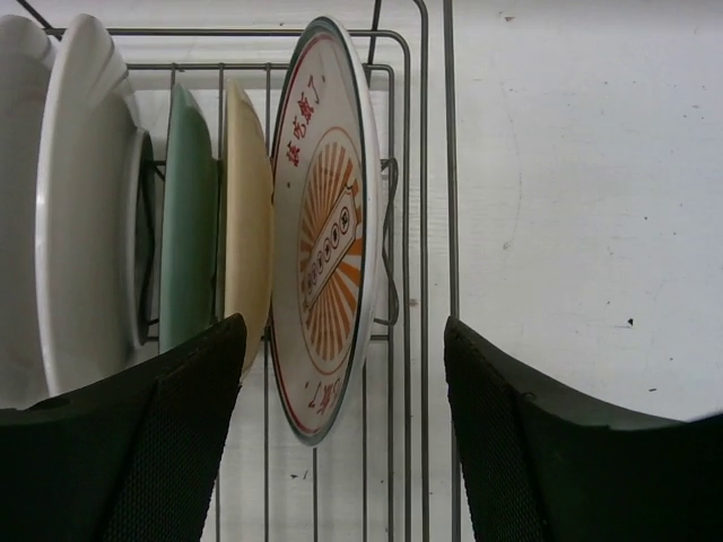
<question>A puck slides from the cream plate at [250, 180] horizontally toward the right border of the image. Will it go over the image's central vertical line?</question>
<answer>yes</answer>
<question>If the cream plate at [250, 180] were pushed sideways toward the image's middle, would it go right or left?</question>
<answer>right</answer>
